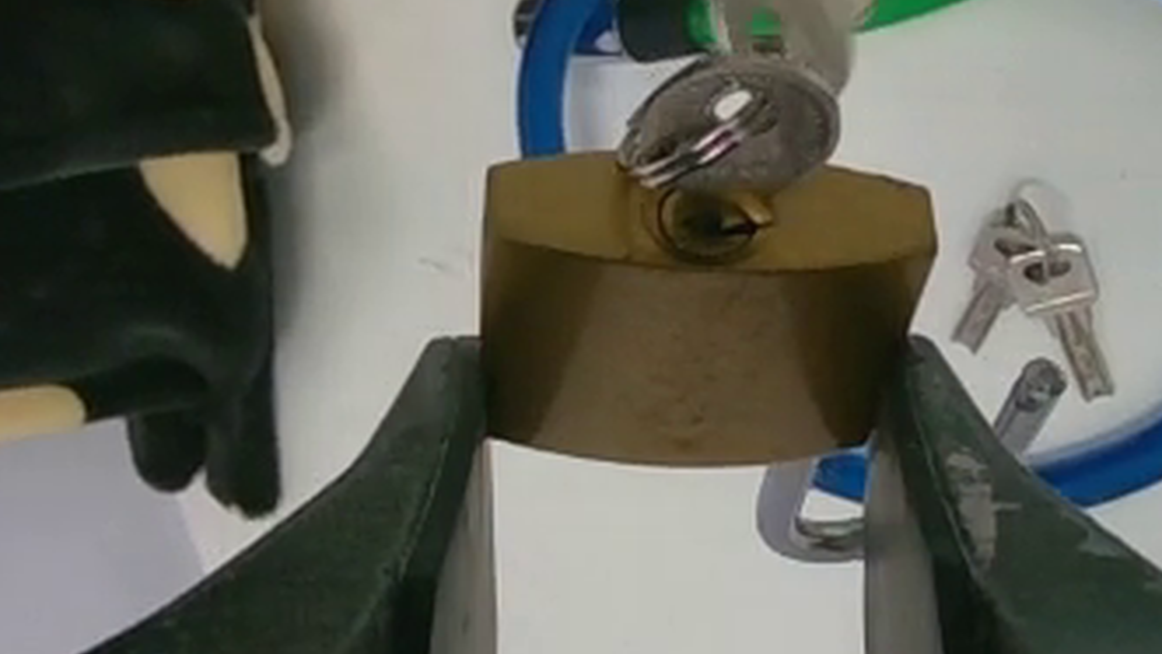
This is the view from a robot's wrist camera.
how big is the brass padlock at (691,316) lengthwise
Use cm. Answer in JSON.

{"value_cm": 3.7}

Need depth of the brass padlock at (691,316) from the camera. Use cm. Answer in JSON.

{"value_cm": 12.4}

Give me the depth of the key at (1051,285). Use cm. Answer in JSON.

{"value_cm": 34.1}

